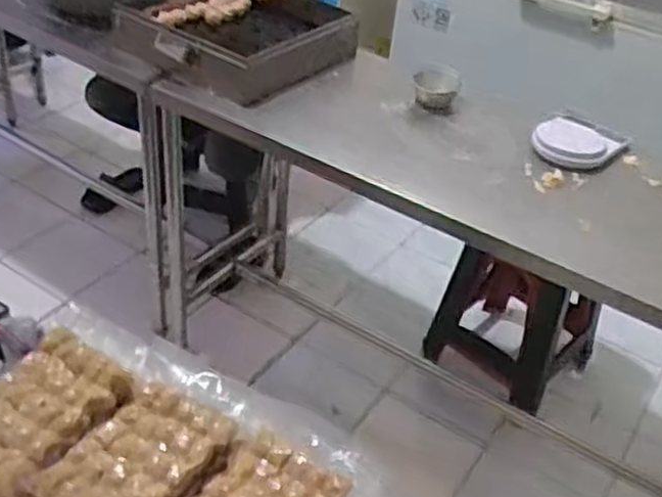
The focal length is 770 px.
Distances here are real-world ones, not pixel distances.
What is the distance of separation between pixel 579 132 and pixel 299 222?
1175mm

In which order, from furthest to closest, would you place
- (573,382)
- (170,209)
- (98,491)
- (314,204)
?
(314,204) → (573,382) → (170,209) → (98,491)

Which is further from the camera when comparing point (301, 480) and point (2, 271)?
point (2, 271)

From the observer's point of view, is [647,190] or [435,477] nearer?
[647,190]

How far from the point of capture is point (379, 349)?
214.9cm

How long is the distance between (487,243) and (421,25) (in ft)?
4.61

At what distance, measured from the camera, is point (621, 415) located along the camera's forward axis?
206.9 centimetres

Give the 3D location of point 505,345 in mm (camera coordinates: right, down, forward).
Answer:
(499, 276, 2184)

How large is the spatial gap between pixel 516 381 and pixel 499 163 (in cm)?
72.5

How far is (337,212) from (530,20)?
85.0 cm

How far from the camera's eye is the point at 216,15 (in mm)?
1914

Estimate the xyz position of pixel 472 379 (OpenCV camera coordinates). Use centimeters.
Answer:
(37.9, 35.1, 204.4)

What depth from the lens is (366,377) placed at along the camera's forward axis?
2132 millimetres

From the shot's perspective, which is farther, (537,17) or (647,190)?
(537,17)

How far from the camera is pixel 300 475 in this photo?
79.9 cm

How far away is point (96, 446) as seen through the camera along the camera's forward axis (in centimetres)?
81.3

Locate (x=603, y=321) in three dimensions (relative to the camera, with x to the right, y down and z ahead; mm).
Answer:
(761, 204, 2126)

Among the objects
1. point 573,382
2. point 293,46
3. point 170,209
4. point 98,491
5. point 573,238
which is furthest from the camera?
point 573,382

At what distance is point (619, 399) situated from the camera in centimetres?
207.9

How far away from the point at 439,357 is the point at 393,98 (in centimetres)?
78.8

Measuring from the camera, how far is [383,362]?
7.012 ft

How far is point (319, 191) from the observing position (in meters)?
2.50

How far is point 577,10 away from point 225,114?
4.006ft
